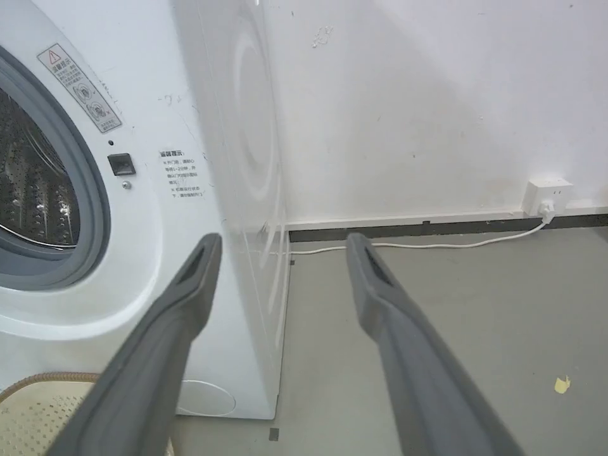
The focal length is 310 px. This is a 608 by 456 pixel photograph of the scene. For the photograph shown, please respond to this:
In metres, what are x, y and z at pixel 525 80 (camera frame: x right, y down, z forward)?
(0.503, -0.336, 0.760)

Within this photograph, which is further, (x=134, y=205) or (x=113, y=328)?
(x=113, y=328)

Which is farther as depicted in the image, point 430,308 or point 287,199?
point 287,199

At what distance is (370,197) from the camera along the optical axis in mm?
882

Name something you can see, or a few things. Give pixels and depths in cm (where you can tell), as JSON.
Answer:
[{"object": "wall socket", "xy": [547, 190], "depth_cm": 90.5}, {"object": "yellow scrap", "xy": [561, 384], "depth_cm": 57.3}, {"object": "white cable", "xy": [443, 246]}]

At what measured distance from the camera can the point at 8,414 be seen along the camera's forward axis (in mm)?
441

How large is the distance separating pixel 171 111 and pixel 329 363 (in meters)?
0.555

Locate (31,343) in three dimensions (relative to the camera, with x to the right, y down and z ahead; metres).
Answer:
(-0.433, 0.183, 0.443)

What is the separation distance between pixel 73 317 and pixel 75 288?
0.064 metres

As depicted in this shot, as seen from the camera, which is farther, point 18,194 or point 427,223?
point 427,223

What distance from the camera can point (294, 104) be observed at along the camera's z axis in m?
0.769

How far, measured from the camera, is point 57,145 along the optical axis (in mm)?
297

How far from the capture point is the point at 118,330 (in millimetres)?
407

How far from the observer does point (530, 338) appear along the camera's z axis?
2.147 feet

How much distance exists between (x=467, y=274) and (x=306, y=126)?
551 mm

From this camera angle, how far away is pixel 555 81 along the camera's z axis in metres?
0.770

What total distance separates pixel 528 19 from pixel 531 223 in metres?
0.529

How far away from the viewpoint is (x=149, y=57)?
0.803ft
